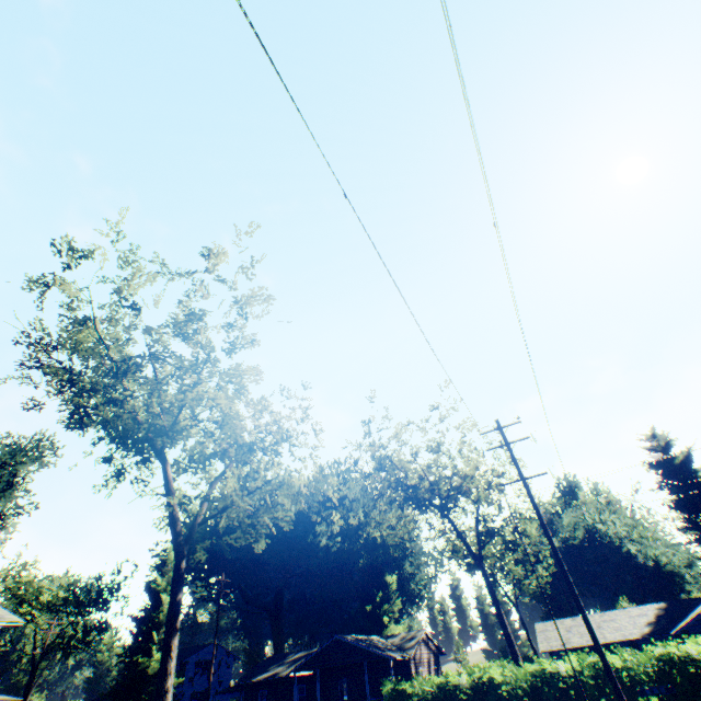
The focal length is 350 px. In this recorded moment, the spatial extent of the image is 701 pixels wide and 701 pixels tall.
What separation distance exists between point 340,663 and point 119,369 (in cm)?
3479

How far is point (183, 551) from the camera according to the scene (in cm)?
1555

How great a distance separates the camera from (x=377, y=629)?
55094 millimetres

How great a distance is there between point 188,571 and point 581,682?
63460mm

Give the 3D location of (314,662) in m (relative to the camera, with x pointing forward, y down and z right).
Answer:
(33.72, 29.98, -3.42)

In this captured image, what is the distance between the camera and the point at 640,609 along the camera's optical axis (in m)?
34.2

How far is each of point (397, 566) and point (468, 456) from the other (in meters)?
40.6

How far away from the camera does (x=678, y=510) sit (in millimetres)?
43906

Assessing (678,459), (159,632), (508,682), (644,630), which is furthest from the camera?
(678,459)

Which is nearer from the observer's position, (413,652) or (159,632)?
(413,652)

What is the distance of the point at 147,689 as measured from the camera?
38.3 m

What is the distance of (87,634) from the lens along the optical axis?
4972 centimetres

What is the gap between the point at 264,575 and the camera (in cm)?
5494

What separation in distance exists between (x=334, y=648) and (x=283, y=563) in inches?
1097

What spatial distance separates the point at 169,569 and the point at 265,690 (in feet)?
59.9

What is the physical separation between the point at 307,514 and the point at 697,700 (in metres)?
54.4

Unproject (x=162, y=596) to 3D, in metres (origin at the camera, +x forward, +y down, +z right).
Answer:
(42.44, 29.77, -22.74)

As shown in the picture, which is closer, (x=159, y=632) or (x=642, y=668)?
(x=642, y=668)

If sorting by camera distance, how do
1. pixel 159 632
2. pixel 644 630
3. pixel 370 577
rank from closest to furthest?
pixel 644 630 < pixel 159 632 < pixel 370 577

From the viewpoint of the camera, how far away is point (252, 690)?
129 feet

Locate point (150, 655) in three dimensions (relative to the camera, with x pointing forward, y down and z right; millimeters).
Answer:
(39594, 34459, -22581)

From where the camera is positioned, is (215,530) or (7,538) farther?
(215,530)

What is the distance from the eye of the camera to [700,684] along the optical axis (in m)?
18.9
